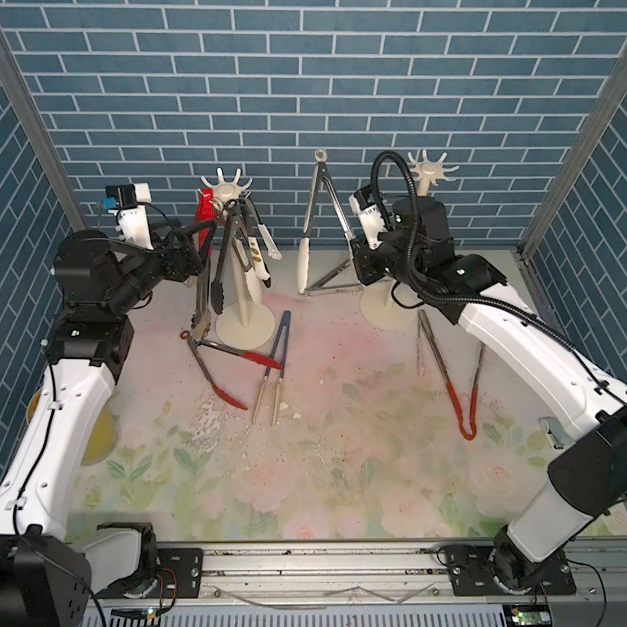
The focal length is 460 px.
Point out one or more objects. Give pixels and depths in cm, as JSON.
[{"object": "black silicone tongs", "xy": [238, 215], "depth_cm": 75.8}, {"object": "blue wooden tip tongs", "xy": [286, 315], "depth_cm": 108.4}, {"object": "steel tongs red handles", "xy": [470, 434], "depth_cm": 90.5}, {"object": "red tip grey tongs", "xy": [263, 360], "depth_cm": 100.4}]
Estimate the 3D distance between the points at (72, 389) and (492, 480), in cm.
76.1
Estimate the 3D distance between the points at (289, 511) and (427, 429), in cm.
31.9
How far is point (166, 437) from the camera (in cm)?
90.4
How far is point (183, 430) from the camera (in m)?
0.909
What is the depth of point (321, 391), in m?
0.972
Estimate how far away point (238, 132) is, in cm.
100.9
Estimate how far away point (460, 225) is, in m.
1.223
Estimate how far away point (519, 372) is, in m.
0.519
